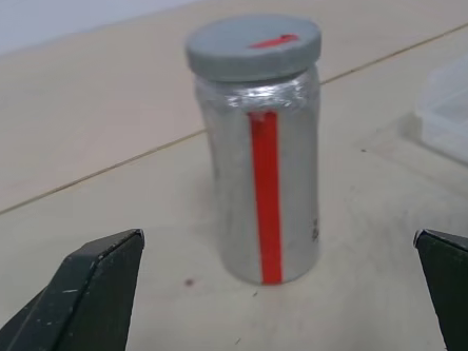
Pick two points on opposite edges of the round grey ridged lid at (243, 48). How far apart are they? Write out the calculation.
Physical size ≈ 4.7 cm
Edges: (187, 52), (320, 43)
Size in pixels = sqrt((320 - 187)^2 + (52 - 43)^2) = 133 px
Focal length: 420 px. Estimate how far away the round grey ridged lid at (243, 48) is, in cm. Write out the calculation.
Depth = focal length * physical size / size in pixels = 420 * 4.7 / 133 = 14.8 cm
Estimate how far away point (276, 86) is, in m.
0.14
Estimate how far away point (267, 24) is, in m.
0.16
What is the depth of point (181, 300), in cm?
19.6
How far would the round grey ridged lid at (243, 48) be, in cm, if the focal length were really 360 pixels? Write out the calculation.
Depth = focal length * physical size / size in pixels = 360 * 4.7 / 133 = 12.7 cm
